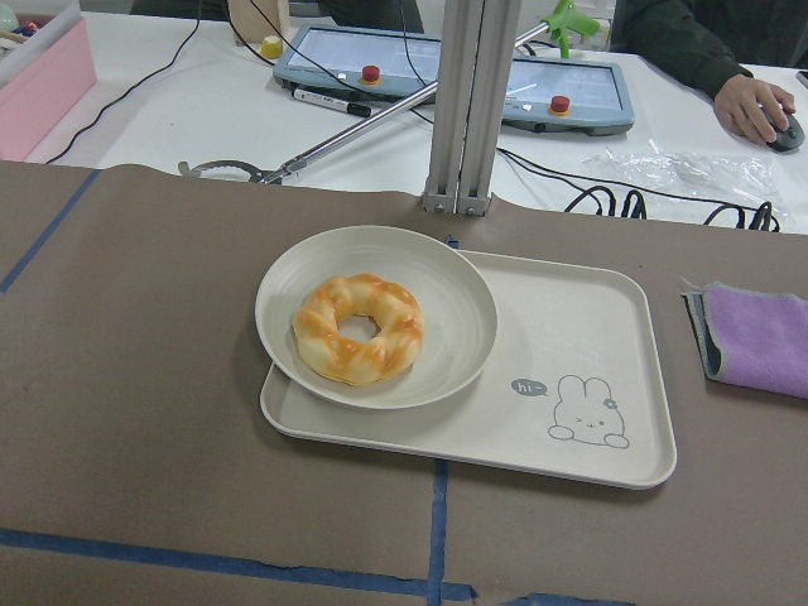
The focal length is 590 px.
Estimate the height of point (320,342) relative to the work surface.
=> approx. 1.5 in
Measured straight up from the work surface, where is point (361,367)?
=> approx. 1.3 in
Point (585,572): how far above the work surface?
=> approx. 0.0 in
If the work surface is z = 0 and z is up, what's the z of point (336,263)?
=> approx. 0.8 in
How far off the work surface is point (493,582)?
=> approx. 0.0 in
